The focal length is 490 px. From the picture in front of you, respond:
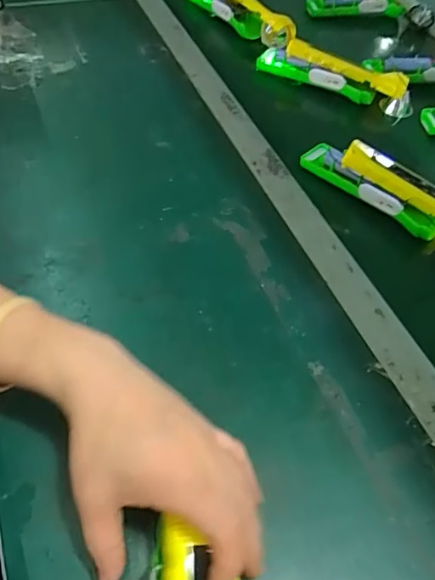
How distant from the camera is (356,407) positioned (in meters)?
0.380

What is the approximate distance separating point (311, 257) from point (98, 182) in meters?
0.231

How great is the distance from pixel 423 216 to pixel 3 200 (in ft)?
1.385

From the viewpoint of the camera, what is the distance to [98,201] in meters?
0.490

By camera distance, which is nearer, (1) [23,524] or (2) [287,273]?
(1) [23,524]

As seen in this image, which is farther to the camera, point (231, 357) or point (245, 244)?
point (245, 244)

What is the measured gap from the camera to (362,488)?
1.134 feet

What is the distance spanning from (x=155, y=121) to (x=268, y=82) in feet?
0.746

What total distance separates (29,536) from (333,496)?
0.653 feet

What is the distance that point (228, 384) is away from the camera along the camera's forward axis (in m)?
0.383

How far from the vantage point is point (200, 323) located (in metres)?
0.415

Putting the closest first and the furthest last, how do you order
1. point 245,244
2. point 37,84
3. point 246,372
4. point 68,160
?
point 246,372
point 245,244
point 68,160
point 37,84

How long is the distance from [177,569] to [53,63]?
23.72 inches

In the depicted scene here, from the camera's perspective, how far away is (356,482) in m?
0.348

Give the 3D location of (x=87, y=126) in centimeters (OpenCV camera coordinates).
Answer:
(-14.7, -18.7, 55.9)

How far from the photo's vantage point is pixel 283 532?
0.327m

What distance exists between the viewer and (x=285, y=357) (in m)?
0.401

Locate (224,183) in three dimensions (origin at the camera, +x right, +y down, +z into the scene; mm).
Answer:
(8, -112, 517)

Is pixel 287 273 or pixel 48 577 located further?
pixel 287 273

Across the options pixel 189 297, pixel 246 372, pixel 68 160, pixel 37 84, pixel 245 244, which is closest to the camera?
pixel 246 372

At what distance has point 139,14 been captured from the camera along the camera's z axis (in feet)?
2.357

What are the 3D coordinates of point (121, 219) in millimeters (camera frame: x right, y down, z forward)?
(-93, -69, 479)

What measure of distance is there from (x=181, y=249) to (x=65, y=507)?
235mm
